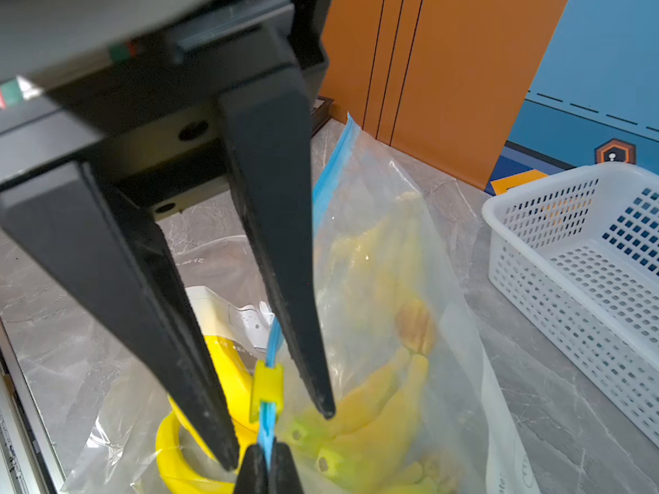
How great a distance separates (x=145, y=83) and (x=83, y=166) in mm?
21

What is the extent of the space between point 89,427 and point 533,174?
0.714m

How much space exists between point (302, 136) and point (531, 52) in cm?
63.2

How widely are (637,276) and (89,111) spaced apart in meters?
0.681

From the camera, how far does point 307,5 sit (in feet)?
0.303

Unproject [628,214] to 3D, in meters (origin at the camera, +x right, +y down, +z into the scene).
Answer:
(0.398, -0.041, 0.585)

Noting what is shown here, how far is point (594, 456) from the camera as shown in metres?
0.404

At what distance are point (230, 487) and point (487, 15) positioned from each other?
2.203ft

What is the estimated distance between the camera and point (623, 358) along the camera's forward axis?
39.5cm

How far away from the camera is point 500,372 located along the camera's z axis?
0.457 m

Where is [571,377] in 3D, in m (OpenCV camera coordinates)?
(0.261, 0.136, 0.463)

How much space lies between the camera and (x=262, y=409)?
10.0 centimetres

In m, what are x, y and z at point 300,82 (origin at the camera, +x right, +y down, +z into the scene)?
(-0.007, -0.033, 0.081)

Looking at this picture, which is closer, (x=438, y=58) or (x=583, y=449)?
(x=583, y=449)

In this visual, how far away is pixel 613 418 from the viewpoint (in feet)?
1.423

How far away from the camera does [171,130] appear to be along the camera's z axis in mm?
79

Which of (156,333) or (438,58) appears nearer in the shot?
(156,333)

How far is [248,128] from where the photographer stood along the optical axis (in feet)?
0.257

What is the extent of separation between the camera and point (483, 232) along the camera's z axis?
0.621 m

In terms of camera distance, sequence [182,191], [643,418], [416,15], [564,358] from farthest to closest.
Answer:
[416,15] → [564,358] → [643,418] → [182,191]

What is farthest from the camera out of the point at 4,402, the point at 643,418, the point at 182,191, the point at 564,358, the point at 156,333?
the point at 564,358

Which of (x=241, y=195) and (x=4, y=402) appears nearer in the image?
(x=241, y=195)

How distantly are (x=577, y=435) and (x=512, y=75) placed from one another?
467 millimetres
